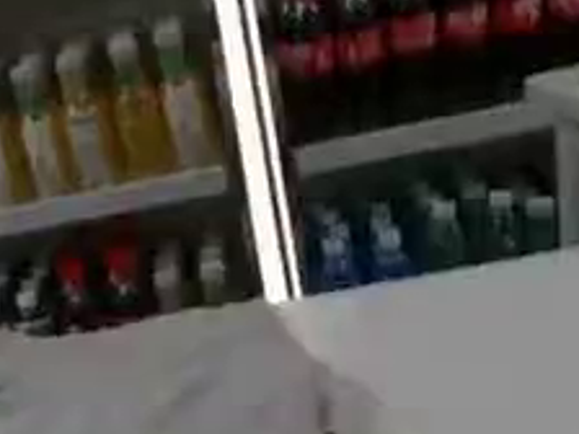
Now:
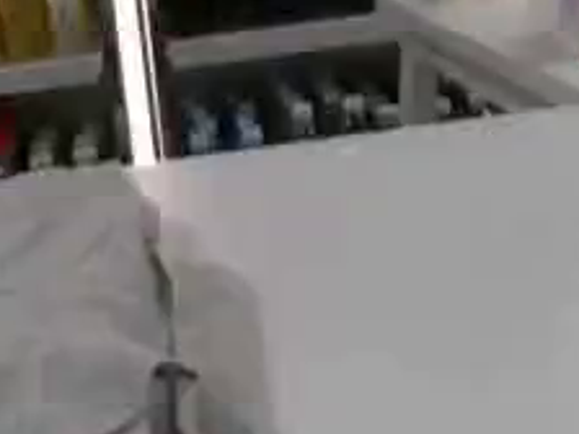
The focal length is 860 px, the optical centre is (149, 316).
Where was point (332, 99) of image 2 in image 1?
[476, 194]
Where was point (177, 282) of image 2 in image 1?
out of view
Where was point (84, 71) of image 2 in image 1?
[206, 183]
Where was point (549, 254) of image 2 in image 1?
out of view
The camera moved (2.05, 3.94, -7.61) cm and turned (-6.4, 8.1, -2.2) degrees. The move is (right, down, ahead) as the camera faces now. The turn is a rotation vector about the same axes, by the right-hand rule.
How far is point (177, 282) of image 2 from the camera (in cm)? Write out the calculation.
Same point in image 1: out of view, so can't triangulate
Estimated depth ≈ 42.7 cm
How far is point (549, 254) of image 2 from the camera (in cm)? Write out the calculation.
Same point in image 1: out of view, so can't triangulate
Estimated depth ≈ 41.7 cm
